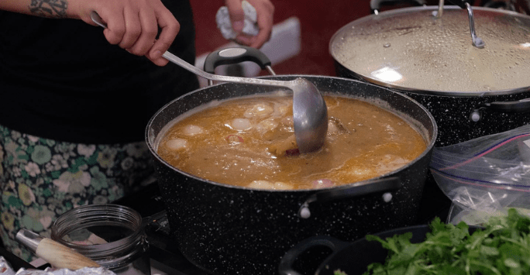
true width of the metal ladle: 8.5cm
the black enamel pot rim @ (x=296, y=190) tip-to-tip length: 31.7cm
the black pot side handle @ (x=352, y=193) depth from viewpoint: 83.8cm
measured distance the metal ladle @ (x=302, y=100) to the black pot side handle @ (x=352, y=193): 19.5cm
